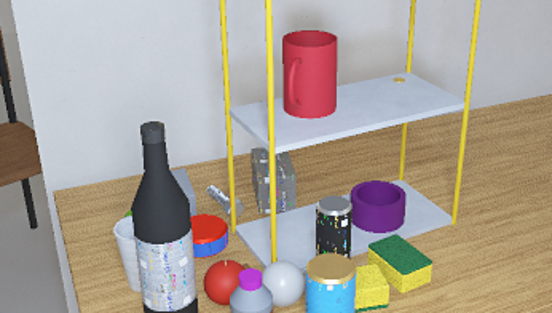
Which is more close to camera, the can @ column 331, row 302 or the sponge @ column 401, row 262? the can
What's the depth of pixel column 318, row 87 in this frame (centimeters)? ~102.9cm
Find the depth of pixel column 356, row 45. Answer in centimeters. ~163.2cm
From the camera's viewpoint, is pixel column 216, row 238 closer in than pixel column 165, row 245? no
